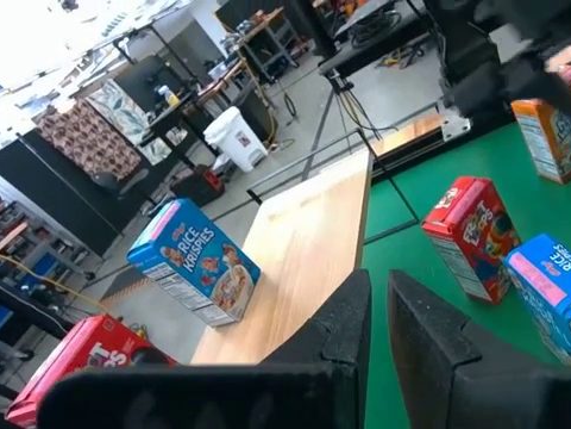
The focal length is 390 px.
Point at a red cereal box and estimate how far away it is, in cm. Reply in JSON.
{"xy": [468, 227], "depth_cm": 36.9}
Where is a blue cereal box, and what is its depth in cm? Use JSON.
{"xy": [186, 255], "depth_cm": 37.1}
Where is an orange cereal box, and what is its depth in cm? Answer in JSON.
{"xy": [566, 149], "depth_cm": 46.1}
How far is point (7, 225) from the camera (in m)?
4.366
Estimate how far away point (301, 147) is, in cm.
374.1
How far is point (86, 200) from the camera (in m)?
4.643
